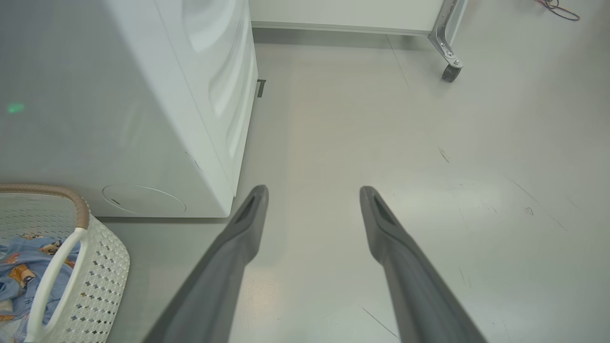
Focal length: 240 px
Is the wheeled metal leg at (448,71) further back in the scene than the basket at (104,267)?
yes
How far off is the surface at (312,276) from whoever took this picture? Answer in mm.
about 358 mm
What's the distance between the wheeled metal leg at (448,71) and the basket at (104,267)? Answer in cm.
about 88.1 cm
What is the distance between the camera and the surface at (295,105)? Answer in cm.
about 59.5 cm
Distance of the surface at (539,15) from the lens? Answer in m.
about 1.122 m
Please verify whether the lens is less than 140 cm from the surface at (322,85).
yes
